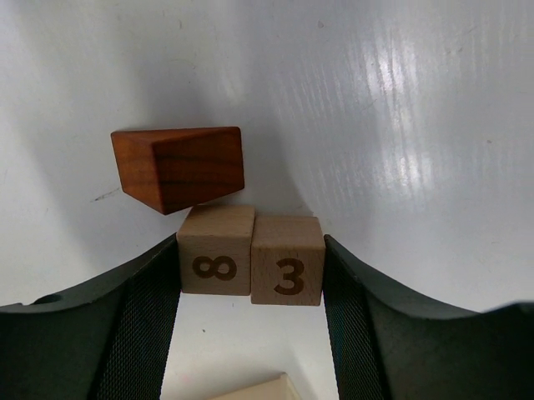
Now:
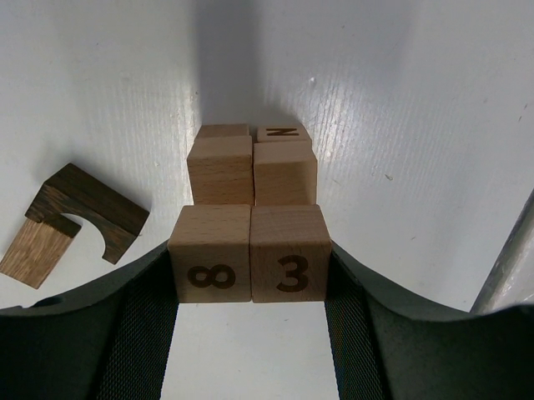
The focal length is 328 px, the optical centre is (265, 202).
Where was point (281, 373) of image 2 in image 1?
out of view
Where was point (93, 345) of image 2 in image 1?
on the gripper
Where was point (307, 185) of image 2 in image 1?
moved
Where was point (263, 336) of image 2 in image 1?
out of view
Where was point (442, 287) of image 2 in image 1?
out of view
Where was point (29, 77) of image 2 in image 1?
out of view
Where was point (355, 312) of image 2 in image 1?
on the gripper
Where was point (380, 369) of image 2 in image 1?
on the gripper
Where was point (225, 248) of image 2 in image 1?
moved
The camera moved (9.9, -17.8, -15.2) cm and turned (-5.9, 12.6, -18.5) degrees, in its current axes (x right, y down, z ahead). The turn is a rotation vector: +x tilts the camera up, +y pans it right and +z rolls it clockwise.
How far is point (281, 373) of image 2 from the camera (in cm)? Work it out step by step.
In image 1: out of view, so can't triangulate
Depth ≈ 31.8 cm
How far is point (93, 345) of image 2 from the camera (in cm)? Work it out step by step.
In image 1: it moves with the camera, so can't triangulate
Depth ≈ 6.9 cm
